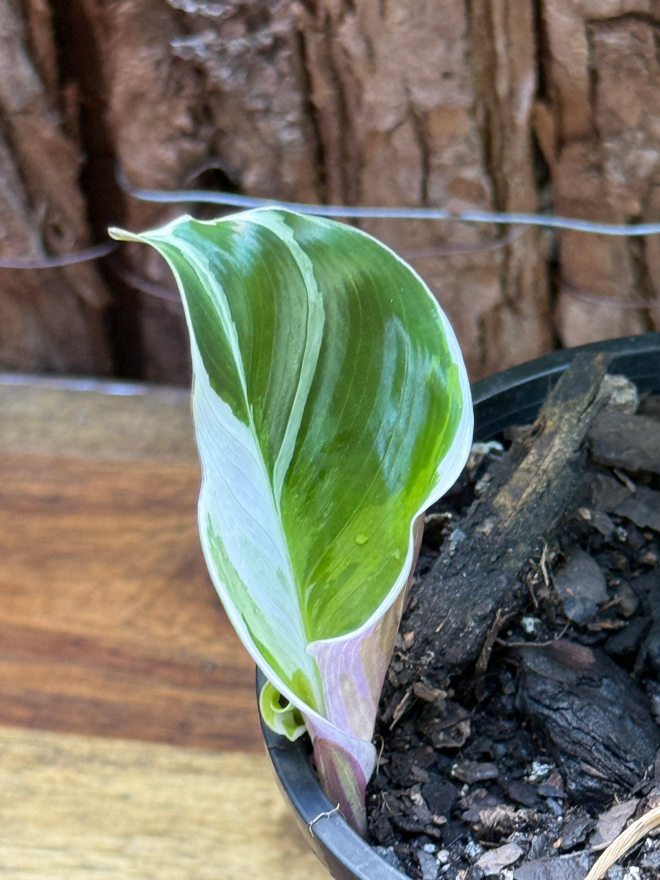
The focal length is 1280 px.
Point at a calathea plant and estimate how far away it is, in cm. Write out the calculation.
Pixel: (314, 455)
Edges: (292, 213), (358, 829)
Apparent size = √((358 - 292)² + (829 - 213)²) = 620 px
Real size ≈ 10.4 cm
Distance = focal length · real size / apparent size = 1280 · 10.4 / 620 = 21.5 cm
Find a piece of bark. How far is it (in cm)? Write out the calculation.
Pixel: (505, 528)
Edges: (423, 665), (605, 356)
Apparent size = √((605 - 423)² + (665 - 356)²) = 359 px
Real size ≈ 7.2 cm
Distance = focal length · real size / apparent size = 1280 · 7.2 / 359 = 25.7 cm
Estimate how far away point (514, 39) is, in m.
0.30
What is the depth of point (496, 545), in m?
0.25
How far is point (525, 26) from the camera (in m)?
0.30
